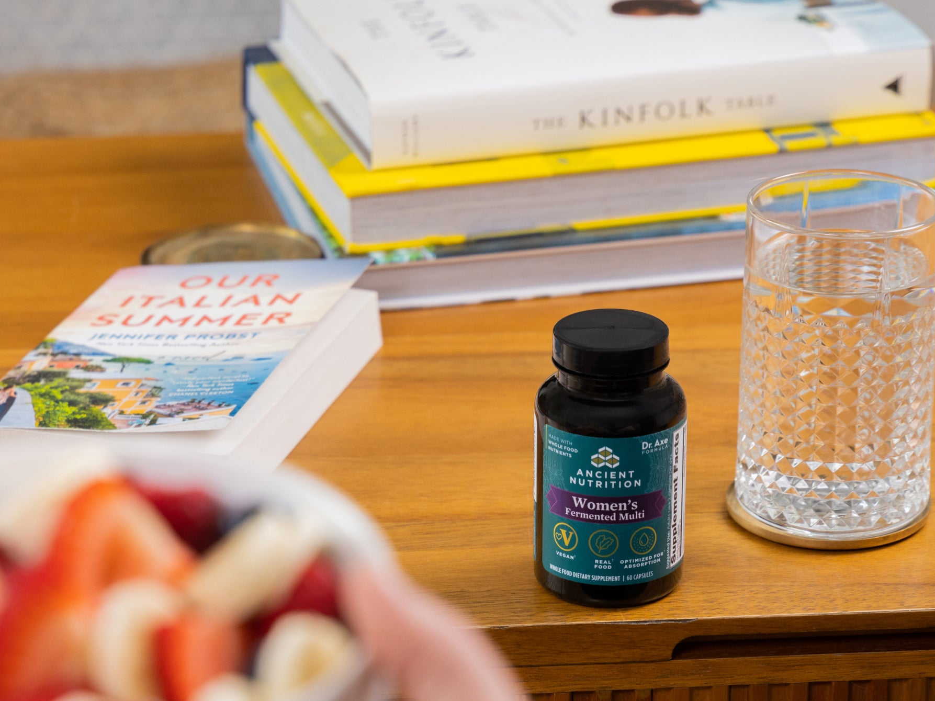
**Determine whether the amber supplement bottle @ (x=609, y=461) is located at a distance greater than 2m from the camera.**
No.

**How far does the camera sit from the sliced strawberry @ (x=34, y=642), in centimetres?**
51.7cm.

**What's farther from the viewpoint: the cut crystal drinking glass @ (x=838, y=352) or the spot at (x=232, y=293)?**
The spot at (x=232, y=293).

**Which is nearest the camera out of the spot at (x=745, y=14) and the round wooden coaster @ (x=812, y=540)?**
The round wooden coaster @ (x=812, y=540).

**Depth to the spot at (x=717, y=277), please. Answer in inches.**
40.8in.

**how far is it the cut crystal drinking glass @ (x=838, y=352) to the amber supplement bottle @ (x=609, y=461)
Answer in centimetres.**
11.8cm.

